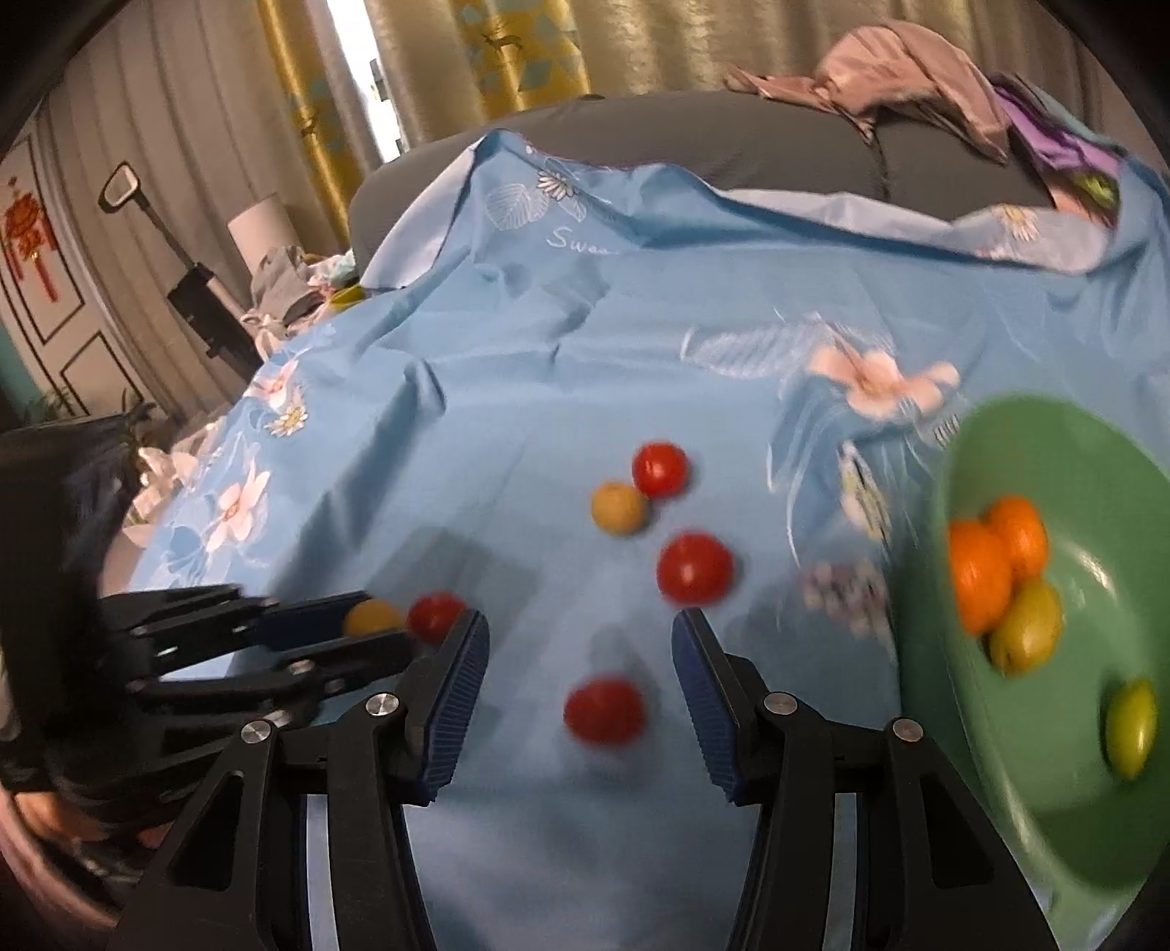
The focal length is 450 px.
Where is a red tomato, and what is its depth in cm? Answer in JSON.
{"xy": [696, 569], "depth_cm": 16.7}
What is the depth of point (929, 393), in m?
0.19
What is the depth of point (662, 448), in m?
0.21
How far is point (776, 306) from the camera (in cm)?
31.4
